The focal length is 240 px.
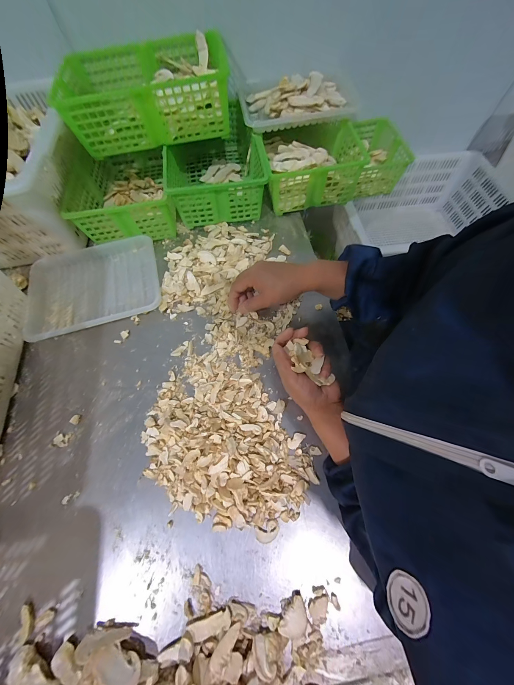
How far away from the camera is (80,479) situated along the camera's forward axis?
376 mm

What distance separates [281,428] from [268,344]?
0.489 ft

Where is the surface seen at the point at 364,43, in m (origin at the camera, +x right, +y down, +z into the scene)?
(0.235, -0.652, 0.520)

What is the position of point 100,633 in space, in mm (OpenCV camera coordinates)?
(-194, 362, 296)

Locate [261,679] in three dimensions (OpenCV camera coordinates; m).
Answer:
(0.006, 0.386, 0.273)

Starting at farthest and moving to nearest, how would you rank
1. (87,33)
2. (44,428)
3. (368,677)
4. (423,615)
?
1. (87,33)
2. (44,428)
3. (368,677)
4. (423,615)

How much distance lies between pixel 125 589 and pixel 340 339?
491 millimetres

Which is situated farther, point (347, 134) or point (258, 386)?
point (347, 134)

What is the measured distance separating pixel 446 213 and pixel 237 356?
3.666ft

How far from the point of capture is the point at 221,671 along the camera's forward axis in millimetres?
272

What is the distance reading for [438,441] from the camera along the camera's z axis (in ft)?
0.577

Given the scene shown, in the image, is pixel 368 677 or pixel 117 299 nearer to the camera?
pixel 368 677

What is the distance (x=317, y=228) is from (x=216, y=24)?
0.661 m

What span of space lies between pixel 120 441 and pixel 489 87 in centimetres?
135.3

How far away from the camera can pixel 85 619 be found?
311 millimetres

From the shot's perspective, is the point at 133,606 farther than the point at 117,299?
No

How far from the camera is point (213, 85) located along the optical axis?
47.2 centimetres

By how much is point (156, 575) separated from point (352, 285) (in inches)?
19.28

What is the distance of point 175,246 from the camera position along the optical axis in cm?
56.9

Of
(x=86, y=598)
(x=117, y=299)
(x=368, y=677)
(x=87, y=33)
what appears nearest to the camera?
(x=368, y=677)

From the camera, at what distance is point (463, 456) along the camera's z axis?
16.2 centimetres

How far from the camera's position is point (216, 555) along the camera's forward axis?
0.329m

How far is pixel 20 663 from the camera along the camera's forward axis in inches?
11.41
